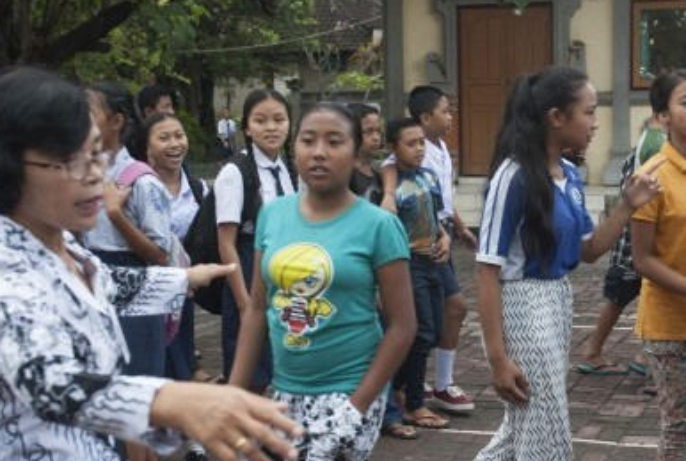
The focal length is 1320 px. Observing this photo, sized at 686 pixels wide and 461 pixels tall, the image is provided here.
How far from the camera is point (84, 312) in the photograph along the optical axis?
2560 millimetres

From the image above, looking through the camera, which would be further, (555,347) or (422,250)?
(422,250)

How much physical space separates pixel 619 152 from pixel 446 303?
11.7 m

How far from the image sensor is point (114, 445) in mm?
2654

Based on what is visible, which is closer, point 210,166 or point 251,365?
point 251,365

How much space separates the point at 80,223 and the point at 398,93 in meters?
17.8

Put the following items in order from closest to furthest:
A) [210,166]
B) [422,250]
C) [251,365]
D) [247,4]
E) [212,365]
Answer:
[251,365]
[422,250]
[212,365]
[247,4]
[210,166]

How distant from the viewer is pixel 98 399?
229 cm

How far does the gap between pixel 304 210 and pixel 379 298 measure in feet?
1.16

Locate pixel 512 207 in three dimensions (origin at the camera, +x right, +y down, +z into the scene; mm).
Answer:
(584, -79, 4534)

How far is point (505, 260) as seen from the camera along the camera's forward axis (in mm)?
4563

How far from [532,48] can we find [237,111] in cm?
1970

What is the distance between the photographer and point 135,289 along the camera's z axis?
11.8ft

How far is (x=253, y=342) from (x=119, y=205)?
1300mm

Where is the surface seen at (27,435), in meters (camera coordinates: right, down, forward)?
(-0.59, 0.39, 2.53)

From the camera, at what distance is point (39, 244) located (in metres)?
2.59

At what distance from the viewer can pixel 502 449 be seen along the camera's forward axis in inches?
186

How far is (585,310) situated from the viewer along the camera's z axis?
37.6 ft

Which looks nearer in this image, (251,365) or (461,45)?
(251,365)

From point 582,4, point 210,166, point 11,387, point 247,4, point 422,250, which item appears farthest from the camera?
point 210,166

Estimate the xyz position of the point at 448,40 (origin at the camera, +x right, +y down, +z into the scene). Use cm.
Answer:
(159, -284, 1987)

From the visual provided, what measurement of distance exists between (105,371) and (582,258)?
263cm

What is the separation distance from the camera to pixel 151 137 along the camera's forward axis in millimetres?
6344
